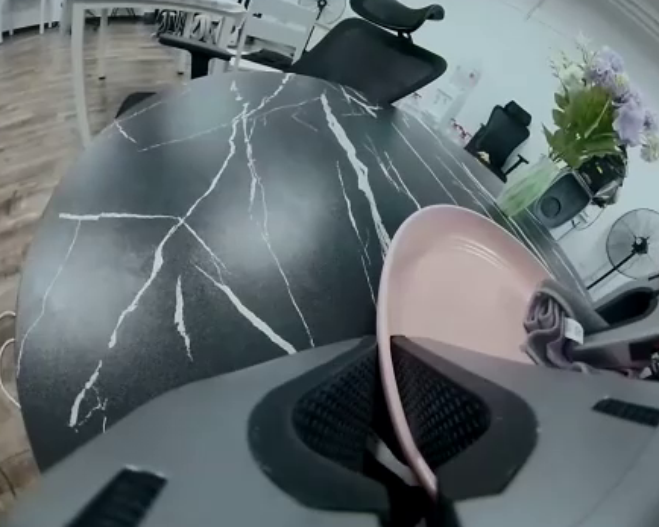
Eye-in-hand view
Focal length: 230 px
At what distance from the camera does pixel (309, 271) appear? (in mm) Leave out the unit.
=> 135
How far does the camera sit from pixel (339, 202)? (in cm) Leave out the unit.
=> 17.8
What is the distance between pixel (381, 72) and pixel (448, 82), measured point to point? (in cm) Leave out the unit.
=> 232.9
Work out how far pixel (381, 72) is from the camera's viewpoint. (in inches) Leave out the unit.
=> 20.8
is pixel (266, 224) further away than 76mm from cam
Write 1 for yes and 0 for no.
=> 1
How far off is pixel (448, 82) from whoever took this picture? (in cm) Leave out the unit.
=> 187.5
